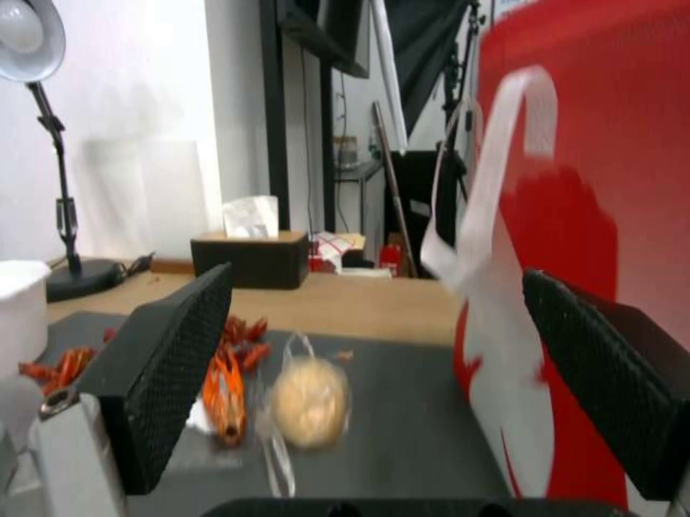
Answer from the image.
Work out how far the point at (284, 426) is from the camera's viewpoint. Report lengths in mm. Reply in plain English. 341 millimetres or so.
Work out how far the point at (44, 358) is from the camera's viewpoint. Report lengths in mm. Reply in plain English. 519 millimetres or so.
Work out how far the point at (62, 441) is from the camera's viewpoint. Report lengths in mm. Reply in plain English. 63 millimetres or so.
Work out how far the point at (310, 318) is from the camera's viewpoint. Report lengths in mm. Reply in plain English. 609 millimetres or so.
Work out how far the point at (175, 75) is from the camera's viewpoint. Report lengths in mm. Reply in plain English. 767 millimetres or so.
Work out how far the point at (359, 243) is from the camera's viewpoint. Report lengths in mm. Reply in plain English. 1336 millimetres or so.
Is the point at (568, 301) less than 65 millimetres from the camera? No.
